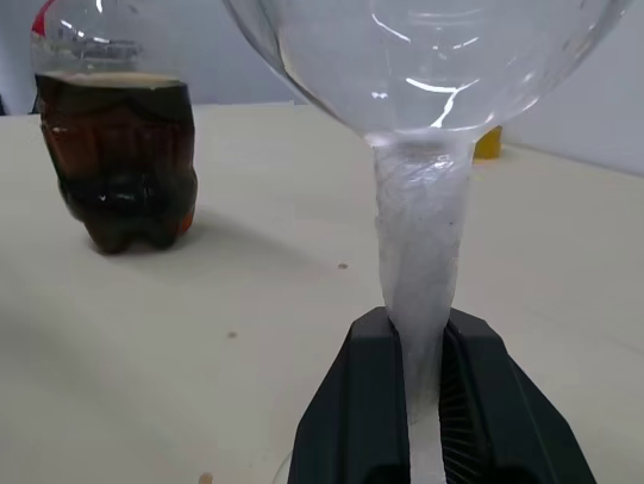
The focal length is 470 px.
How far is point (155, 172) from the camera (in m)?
0.239
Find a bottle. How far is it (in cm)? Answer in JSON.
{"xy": [112, 91], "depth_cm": 21.2}
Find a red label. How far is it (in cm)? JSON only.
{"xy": [38, 29], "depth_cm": 20.0}
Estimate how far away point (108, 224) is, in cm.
23.9
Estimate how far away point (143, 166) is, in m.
0.234
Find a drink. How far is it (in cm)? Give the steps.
Position in the image: (117, 130)
Edges: (113, 73), (123, 249)
Size in pixels = √((123 − 113)² + (249 − 73)²) = 176 px
True size ≈ 8.8 cm
Distance = focal length × true size ÷ size in pixels = 470 × 8.8 ÷ 176 = 23.5 cm
